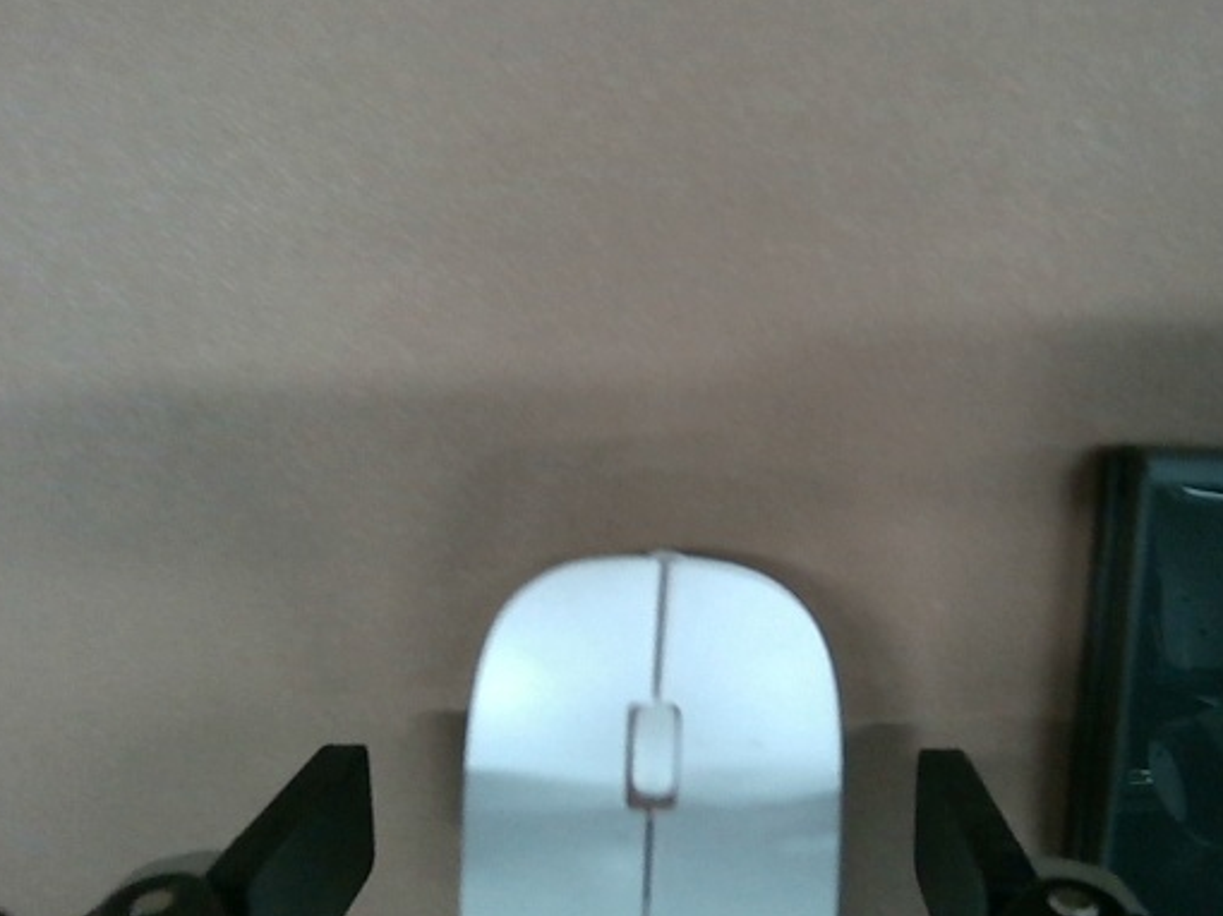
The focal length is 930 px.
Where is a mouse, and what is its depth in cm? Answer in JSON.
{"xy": [655, 734], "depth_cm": 13.3}
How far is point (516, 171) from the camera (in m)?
0.143
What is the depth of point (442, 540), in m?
0.152
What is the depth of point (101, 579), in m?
0.156
